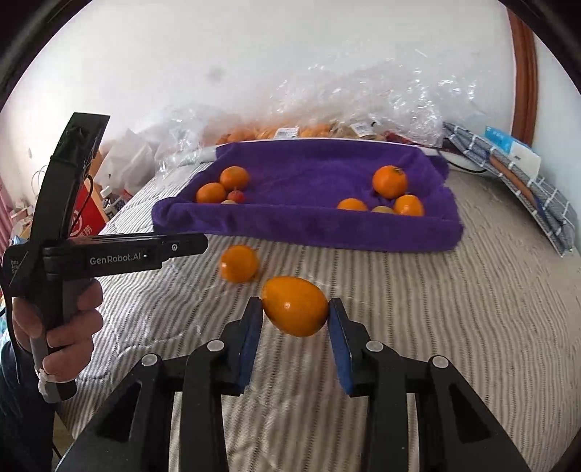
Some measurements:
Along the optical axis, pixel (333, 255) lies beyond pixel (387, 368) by 144 millimeters.
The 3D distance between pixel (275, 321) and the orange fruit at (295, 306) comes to 15 millimeters.
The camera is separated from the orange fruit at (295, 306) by 112 millimeters.
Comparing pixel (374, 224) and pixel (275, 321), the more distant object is pixel (374, 224).
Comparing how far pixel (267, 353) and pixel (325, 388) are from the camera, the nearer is pixel (325, 388).
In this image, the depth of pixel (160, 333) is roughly 160 millimeters.
